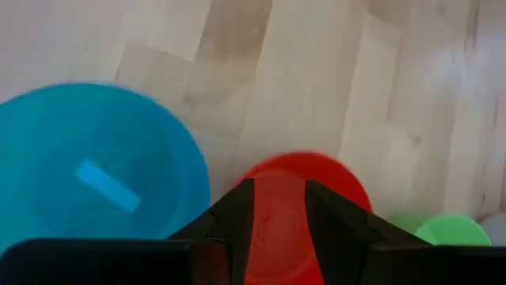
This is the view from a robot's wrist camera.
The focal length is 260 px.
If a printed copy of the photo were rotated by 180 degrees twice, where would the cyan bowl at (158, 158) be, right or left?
left
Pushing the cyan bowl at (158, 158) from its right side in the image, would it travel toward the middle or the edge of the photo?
the edge
